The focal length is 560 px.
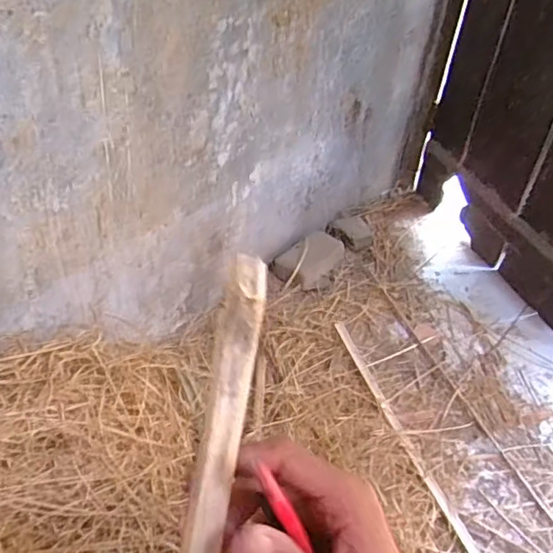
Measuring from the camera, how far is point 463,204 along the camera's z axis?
1.687 metres

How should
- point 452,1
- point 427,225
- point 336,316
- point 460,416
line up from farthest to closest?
point 427,225 → point 452,1 → point 336,316 → point 460,416

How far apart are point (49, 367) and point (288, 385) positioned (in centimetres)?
47.0

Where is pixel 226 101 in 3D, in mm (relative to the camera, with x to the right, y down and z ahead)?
(-98, -342, 1104)

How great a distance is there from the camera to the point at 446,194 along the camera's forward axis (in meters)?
1.744

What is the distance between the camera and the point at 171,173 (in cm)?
108.8

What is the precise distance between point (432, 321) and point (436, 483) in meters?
0.479

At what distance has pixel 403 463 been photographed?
105.4 centimetres

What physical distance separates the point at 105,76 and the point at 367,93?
838 millimetres

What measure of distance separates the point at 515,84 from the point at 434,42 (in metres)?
0.302

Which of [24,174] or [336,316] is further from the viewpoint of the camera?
[336,316]

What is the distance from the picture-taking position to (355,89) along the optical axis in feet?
4.810

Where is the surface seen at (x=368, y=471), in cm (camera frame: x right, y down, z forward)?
(16.9, 36.0, 104.1)

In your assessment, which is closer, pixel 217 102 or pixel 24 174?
pixel 24 174

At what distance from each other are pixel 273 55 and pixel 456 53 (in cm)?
72.5

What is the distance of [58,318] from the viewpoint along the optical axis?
102.6cm

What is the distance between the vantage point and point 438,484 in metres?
1.064

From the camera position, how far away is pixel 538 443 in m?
1.179

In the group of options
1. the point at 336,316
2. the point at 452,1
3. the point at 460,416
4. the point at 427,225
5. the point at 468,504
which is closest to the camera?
the point at 468,504

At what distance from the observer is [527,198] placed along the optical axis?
4.799 feet

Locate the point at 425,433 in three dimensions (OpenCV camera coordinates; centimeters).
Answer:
(30.8, 32.4, 116.5)

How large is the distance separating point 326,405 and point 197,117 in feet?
2.092

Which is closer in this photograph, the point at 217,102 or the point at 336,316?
the point at 217,102
